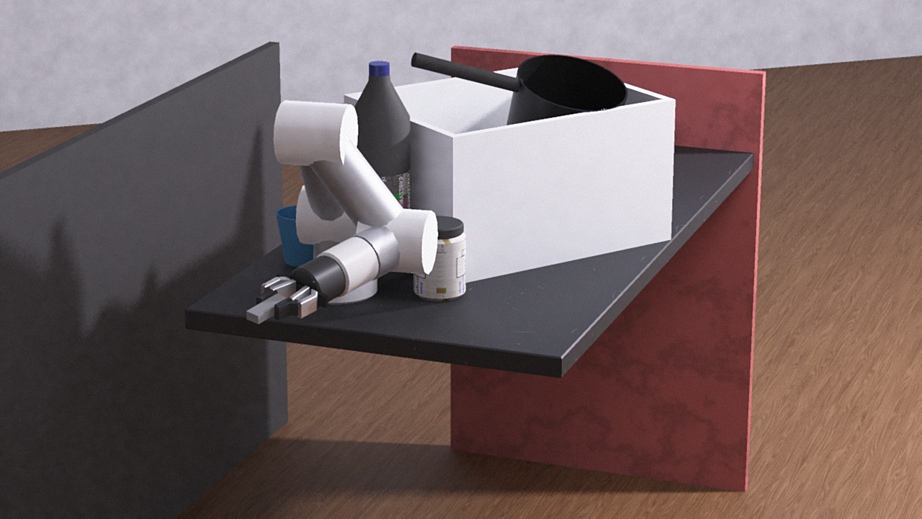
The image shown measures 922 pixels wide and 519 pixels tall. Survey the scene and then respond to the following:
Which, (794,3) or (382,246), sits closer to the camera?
(382,246)

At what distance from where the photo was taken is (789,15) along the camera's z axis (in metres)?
7.384

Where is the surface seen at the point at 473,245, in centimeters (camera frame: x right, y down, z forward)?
(1.8, -2.0, 332.5)

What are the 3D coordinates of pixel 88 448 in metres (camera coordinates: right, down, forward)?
(-0.606, 0.308, 3.760)

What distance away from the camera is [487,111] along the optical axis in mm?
3635

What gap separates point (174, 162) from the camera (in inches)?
155.09

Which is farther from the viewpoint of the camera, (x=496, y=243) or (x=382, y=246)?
(x=496, y=243)

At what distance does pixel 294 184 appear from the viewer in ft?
20.072

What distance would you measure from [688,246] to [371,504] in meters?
0.733

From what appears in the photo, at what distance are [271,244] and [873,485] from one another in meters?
1.207

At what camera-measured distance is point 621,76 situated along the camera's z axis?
13.308 ft

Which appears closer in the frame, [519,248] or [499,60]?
[519,248]

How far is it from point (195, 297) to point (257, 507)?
0.396m

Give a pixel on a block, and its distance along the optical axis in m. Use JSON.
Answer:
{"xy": [263, 309], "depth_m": 2.961}

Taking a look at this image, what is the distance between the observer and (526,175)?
334.6 centimetres

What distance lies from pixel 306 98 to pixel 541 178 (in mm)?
3622

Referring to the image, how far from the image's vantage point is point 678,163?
3948 millimetres

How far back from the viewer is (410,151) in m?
3.326
